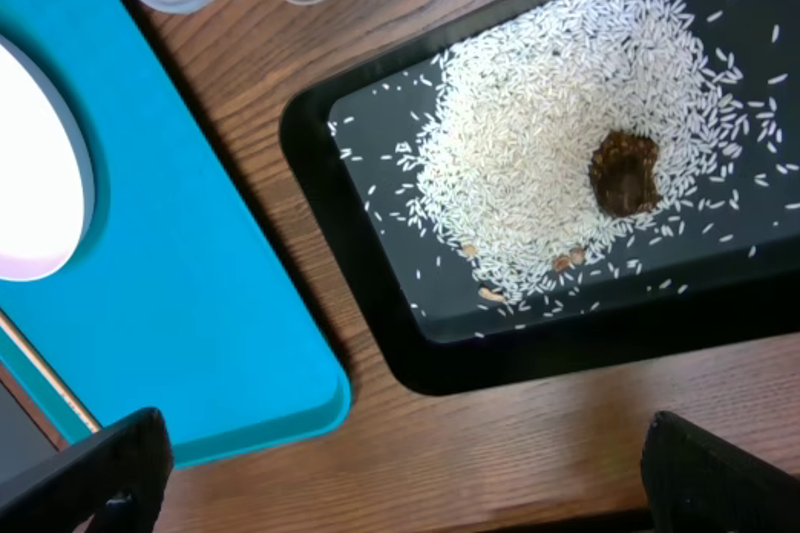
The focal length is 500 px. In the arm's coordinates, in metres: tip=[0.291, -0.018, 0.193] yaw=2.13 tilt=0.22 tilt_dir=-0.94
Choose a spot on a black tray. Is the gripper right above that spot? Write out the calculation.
Black tray: at (791, 290)
Where the gripper would land: (484, 167)
Error right in the picture: about 0.161 m
Error up in the picture: about -0.051 m
Picture right, in the arm's axes = (cos(yaw), sin(yaw)) = (cos(2.13), sin(2.13)) = (-0.531, 0.848)
Picture up, in the arm's axes = (-sin(yaw), cos(yaw)) = (-0.848, -0.531)
Move = error right * picture right + error up * picture up = 0.161 * (-0.531, 0.848) + (-0.051) * (-0.848, -0.531) = (-0.042, 0.164) m
Goal = tip + move = (0.291, -0.018) + (-0.042, 0.164) = (0.249, 0.146) m
Distance to move = sqrt((-0.042)^2 + 0.164^2) = 0.169 m
Lined up (within 0.02 m)? 0.169 >= 0.02, so no
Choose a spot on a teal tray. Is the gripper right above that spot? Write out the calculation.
Teal tray: at (167, 325)
Where the gripper would land: (484, 167)
Error right in the picture: about -0.230 m
Error up in the picture: about -0.140 m
Picture right, in the arm's axes = (cos(yaw), sin(yaw)) = (cos(2.13), sin(2.13)) = (-0.531, 0.848)
Picture up, in the arm's axes = (-sin(yaw), cos(yaw)) = (-0.848, -0.531)
Move = error right * picture right + error up * picture up = -0.230 * (-0.531, 0.848) + (-0.140) * (-0.848, -0.531) = (0.241, -0.121) m
Goal = tip + move = (0.291, -0.018) + (0.241, -0.121) = (0.532, -0.139) m
Distance to move = sqrt(0.241^2 + (-0.121)^2) = 0.270 m
Lined up (within 0.02 m)? 0.270 >= 0.02, so no
